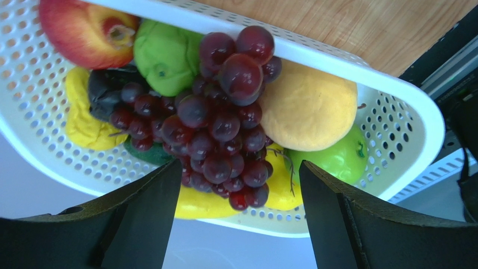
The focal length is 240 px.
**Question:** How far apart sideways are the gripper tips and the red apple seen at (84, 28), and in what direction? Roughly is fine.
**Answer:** Roughly 11 cm to the left.

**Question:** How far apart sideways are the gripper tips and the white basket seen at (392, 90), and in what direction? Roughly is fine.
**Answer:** Roughly 9 cm to the right.

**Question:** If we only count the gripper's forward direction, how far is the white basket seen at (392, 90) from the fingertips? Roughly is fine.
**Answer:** 3 cm from the fingertips.

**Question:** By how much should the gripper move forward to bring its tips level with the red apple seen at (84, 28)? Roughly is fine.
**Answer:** Approx. 8 cm.

